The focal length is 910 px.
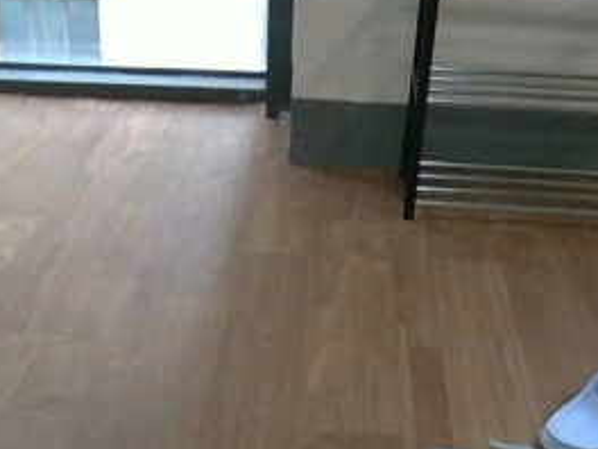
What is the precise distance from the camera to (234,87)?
1927 millimetres

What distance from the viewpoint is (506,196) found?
148.3 centimetres

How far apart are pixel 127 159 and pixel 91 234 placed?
329mm

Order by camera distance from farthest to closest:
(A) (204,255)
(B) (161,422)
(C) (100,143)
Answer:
(C) (100,143)
(A) (204,255)
(B) (161,422)

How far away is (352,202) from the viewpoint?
4.791 feet

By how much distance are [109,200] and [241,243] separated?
0.27m

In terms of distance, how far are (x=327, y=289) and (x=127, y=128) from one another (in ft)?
2.50

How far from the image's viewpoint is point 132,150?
1675mm

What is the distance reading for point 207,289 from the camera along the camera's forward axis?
1.19m

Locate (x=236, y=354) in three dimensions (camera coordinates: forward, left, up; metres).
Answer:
(1.036, 0.072, -0.151)

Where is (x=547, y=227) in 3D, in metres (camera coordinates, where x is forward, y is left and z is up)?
(1.386, -0.372, -0.008)

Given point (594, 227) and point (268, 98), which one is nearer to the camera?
point (594, 227)

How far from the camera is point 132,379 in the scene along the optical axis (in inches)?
38.62

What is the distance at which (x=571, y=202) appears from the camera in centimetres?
146.8

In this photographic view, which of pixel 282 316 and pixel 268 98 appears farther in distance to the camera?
pixel 268 98

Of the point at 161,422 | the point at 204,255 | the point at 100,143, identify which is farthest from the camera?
the point at 100,143

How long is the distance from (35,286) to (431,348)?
1.712 ft

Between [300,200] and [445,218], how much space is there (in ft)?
0.76

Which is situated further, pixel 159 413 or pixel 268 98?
pixel 268 98

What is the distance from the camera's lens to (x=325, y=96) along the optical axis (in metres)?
1.51

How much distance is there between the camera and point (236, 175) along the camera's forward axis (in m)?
1.57

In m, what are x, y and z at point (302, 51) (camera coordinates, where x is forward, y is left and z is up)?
(1.489, -0.004, 0.269)

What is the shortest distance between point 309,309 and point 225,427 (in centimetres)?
26.7
